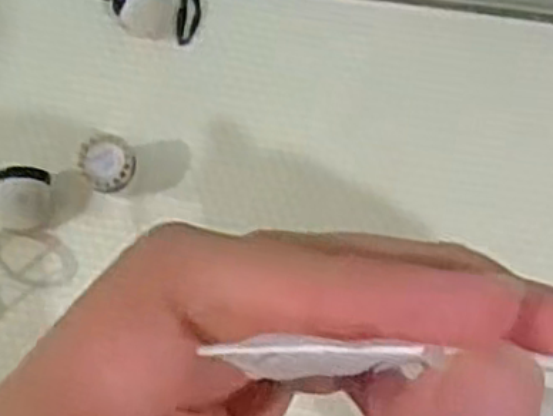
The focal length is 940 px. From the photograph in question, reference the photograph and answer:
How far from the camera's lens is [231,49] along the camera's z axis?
1.603ft

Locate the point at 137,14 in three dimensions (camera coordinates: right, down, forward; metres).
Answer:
(-0.068, -0.094, 0.473)

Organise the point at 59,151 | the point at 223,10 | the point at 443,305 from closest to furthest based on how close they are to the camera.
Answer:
the point at 443,305 < the point at 59,151 < the point at 223,10

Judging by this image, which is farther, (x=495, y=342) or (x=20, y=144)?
(x=20, y=144)

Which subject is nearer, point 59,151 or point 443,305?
point 443,305

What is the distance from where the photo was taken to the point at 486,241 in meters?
0.453

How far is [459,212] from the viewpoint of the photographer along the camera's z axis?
45.8 cm

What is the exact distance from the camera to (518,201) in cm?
46.3

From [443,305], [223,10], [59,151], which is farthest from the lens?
[223,10]

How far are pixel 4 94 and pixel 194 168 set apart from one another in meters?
0.102

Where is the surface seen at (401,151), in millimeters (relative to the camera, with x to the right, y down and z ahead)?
(62, -28, 474)

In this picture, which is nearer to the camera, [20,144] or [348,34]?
[20,144]

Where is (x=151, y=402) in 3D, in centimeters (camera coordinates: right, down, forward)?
(-1.8, 2.8, 13.5)

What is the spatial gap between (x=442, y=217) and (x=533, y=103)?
0.081 m

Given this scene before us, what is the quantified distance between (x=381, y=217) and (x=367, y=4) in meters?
0.121

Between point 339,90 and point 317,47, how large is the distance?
26 mm

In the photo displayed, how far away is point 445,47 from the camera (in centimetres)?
49.5

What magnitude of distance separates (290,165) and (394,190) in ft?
0.171

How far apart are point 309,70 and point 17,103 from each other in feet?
0.480

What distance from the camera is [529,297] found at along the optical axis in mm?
131

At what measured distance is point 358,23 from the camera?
50.1 cm

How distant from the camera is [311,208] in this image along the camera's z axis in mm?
455

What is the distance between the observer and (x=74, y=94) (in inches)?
18.57
